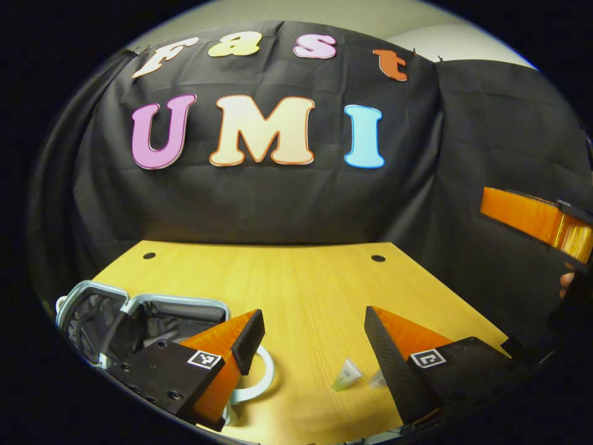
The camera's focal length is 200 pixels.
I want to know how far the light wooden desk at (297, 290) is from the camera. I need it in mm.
Estimated at 444 mm.
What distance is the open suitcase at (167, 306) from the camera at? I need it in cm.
I'd estimate 27.6 cm.
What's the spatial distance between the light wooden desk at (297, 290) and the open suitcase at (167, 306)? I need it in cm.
roughly 29.5 cm
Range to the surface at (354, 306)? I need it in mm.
About 379 mm from the camera.
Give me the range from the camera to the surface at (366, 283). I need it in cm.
46.7 cm or so.
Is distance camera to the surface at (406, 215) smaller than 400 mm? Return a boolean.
False
